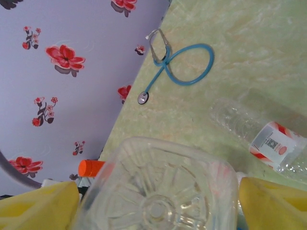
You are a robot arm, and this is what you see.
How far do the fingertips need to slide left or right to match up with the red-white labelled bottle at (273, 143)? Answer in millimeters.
right 173 millimeters
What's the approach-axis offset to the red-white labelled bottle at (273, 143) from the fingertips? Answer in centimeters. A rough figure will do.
16 centimeters
